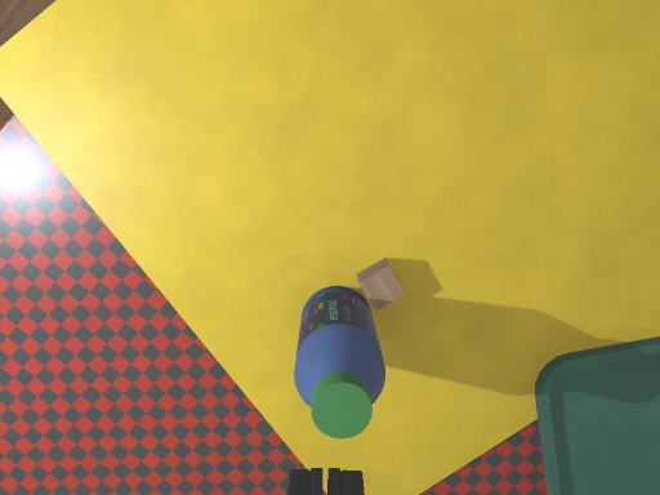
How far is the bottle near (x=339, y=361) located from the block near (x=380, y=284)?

10 centimeters

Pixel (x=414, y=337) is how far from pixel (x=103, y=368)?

23 centimeters

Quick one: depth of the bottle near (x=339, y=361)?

30 centimeters

